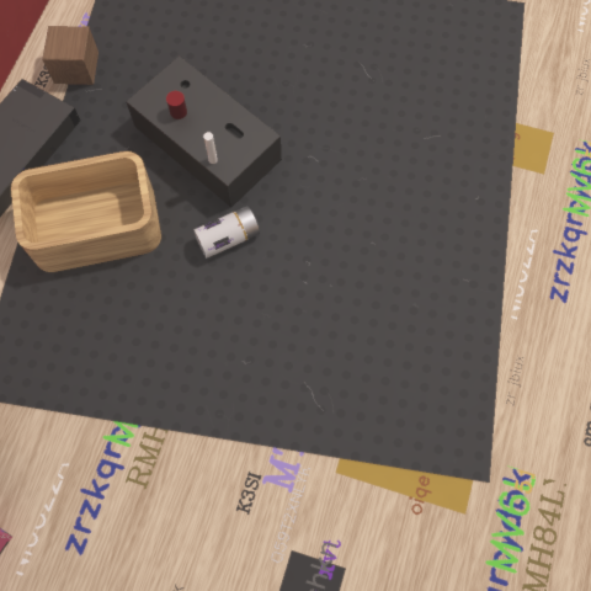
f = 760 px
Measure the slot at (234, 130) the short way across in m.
0.008 m.
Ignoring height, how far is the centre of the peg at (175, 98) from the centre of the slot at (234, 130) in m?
0.052 m.
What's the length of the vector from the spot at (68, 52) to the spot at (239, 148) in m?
0.185 m.
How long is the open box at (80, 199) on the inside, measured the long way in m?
0.097 m.
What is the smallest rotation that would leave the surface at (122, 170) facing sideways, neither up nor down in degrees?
0°.
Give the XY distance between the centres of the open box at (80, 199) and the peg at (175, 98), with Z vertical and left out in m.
0.114 m.
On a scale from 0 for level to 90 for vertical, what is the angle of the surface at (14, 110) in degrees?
0°.
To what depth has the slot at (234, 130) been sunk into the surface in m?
0.007 m.
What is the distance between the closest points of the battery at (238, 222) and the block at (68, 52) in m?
0.187 m.
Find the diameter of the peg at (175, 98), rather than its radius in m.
0.015 m.
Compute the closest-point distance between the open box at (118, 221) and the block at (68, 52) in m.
0.107 m.
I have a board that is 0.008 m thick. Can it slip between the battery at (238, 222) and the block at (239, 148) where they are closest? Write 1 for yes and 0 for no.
1
